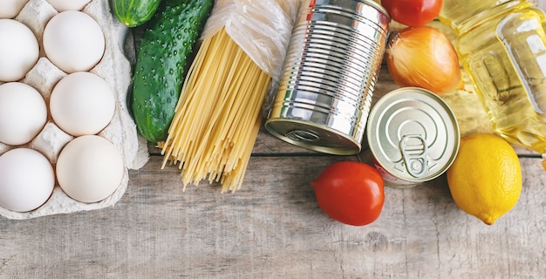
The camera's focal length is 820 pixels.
Prompt: Edge to edge, how wide is the red tomato at pixel <350, 193>?
Response: The red tomato at pixel <350, 193>: about 5 centimeters.

Prompt: Compared to 2.2 centimeters, is the white egg at pixel <90, 168> wider?
Response: Yes

Prompt: Is the yellow lemon's width under 3 centimeters?
Response: No

Prompt: What's the depth of the red tomato at pixel <350, 193> in this frame?
Response: It's 61 centimeters away.

Prompt: width check, the yellow onion vs 10 centimeters: is it wider
Response: No

Prompt: Could you tell me the width of the canned food tin at pixel <412, 136>?
Response: 7 centimeters or so.

Prompt: To grasp the dry pasta, what opening width is needed?
Response: That'd be about 6 centimeters.

